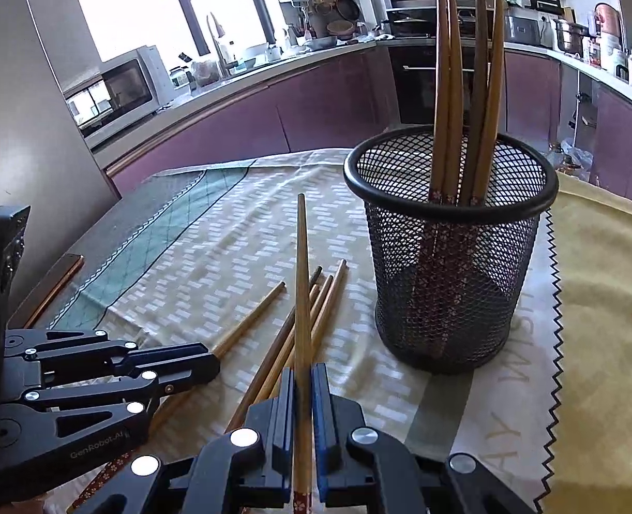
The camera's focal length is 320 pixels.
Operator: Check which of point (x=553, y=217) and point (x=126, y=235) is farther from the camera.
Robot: point (x=126, y=235)
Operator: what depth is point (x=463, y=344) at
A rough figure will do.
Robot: ~13cm
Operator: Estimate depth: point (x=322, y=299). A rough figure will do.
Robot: ~20cm
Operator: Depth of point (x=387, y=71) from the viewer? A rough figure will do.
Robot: ~200cm
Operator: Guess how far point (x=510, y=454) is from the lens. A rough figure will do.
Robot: ~10cm
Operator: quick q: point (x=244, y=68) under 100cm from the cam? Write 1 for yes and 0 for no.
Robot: 0
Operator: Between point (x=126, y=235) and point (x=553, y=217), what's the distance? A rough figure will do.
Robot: ~47cm
